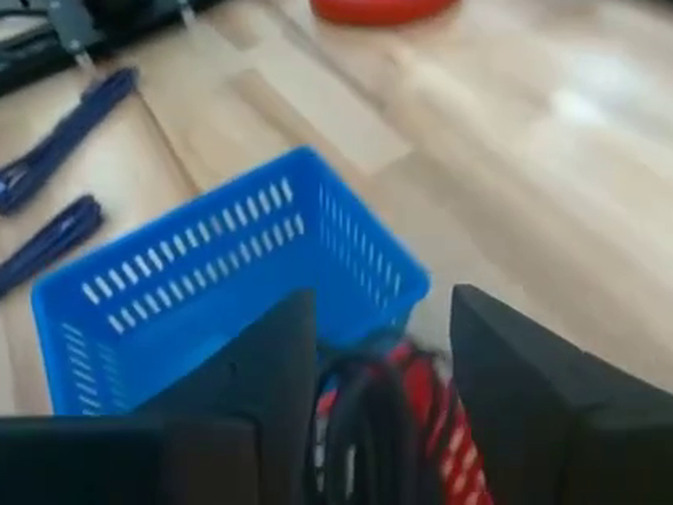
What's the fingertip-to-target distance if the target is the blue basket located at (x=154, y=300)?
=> approx. 205mm
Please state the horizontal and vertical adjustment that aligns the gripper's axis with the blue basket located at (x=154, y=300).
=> left: 109mm and down: 84mm
